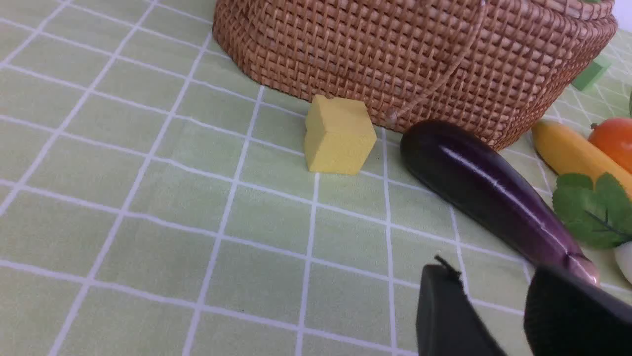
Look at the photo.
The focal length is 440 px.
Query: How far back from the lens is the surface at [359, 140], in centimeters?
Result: 27.2 centimeters.
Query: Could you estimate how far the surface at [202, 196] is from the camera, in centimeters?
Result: 24.4 centimeters.
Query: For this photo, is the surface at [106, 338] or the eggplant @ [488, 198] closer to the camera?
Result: The surface at [106, 338].
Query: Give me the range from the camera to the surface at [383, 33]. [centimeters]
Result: 28.0 centimeters.
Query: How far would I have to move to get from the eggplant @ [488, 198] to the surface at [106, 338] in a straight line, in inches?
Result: 8.8 inches.
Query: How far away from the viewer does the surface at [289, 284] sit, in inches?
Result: 8.9 inches.
